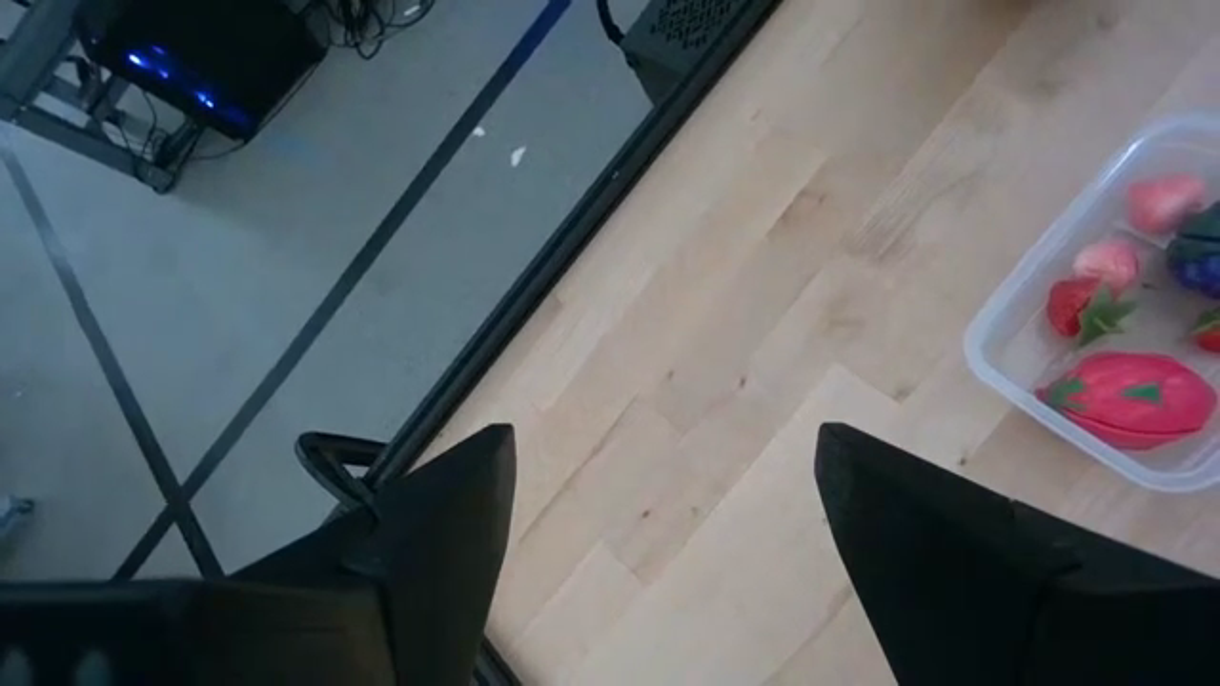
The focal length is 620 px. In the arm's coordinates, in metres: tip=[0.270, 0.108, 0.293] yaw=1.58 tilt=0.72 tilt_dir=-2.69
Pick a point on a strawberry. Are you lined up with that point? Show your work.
Strawberry: at (1087, 311)
Spot straight below the gripper: (807, 509)
Gap right in the image: about 0.154 m
Gap up in the image: about 0.097 m
Image right, in the arm's axes = (cos(yaw), sin(yaw)) = (cos(1.58), sin(1.58)) = (-0.009, 1.000)
Image up, in the arm's axes = (-sin(yaw), cos(yaw)) = (-1.000, -0.009)
Move = gap right * image right + gap up * image up = 0.154 * (-0.009, 1.000) + 0.097 * (-1.000, -0.009) = (-0.098, 0.153) m
New position = tip + move = (0.270, 0.108) + (-0.098, 0.153) = (0.172, 0.261) m
Length of the move = sqrt((-0.098)^2 + 0.153^2) = 0.182 m
Lined up (within 0.02 m)? 0.182 >= 0.02, so no
